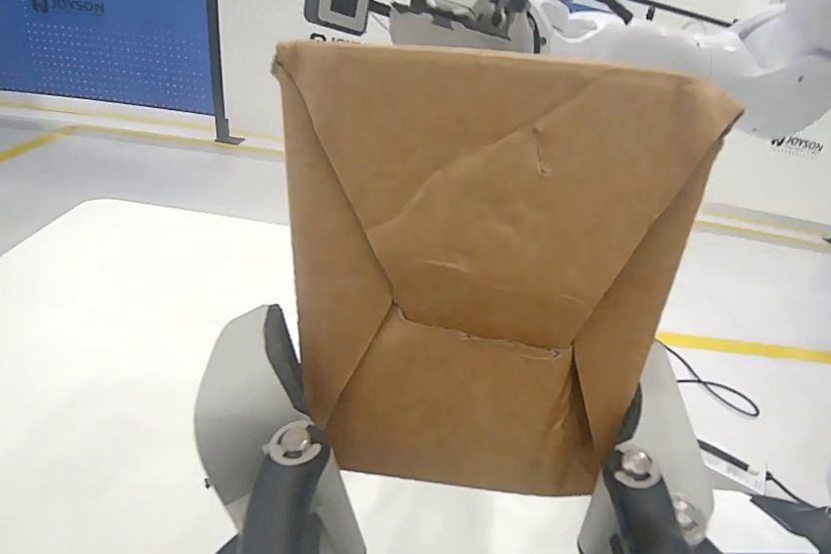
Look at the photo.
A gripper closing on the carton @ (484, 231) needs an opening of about 7 centimeters.
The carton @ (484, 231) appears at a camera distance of 9 centimeters.
